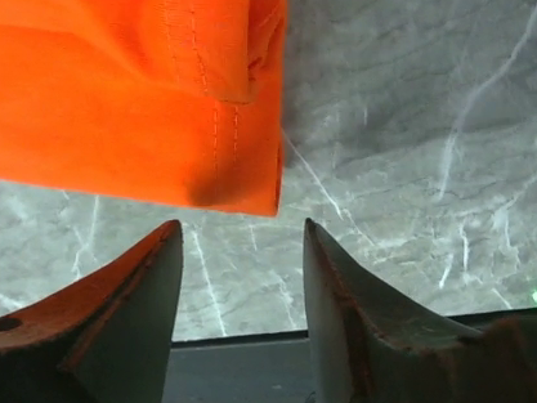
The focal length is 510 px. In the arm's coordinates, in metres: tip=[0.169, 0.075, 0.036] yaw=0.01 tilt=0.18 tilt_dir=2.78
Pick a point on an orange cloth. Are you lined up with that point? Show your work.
Orange cloth: at (61, 26)
Going straight down, the gripper lands at: (250, 193)
Gap right in the picture ≈ -0.043 m
Gap up in the picture ≈ 0.058 m
Picture right, in the arm's axes = (cos(yaw), sin(yaw)) = (cos(0.01), sin(0.01)) = (1.000, 0.010)
Picture up, in the arm's axes = (-sin(yaw), cos(yaw)) = (-0.010, 1.000)
Move = gap right * picture right + gap up * picture up = -0.043 * (1.000, 0.010) + 0.058 * (-0.010, 1.000) = (-0.044, 0.058) m
Goal = tip + move = (0.169, 0.075) + (-0.044, 0.058) = (0.125, 0.133) m
Length of the move = sqrt((-0.044)^2 + 0.058^2) = 0.073 m
Lined up (within 0.02 m)? 0.073 >= 0.02, so no
